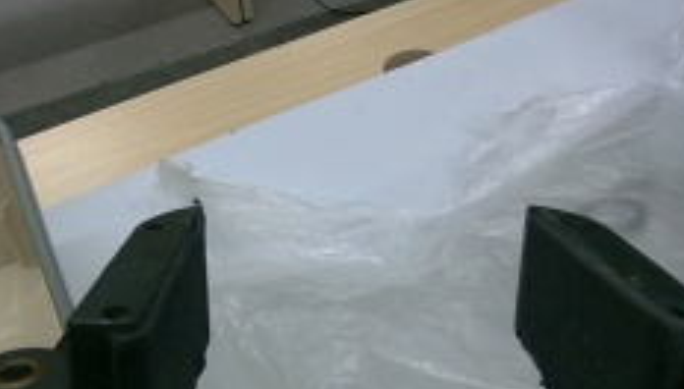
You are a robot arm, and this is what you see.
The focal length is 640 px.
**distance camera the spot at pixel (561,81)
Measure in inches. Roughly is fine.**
The spot at pixel (561,81) sits about 16 in away.

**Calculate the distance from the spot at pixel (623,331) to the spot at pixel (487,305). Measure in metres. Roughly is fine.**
About 0.21 m, straight-line.

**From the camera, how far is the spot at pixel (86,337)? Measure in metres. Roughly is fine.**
The camera is 0.07 m from the spot at pixel (86,337).

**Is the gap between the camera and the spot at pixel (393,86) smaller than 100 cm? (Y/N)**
Y

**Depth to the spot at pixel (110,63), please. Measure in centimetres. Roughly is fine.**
It's roughly 169 cm from the lens.

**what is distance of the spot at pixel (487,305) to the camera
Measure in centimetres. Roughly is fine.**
It's 29 cm away.

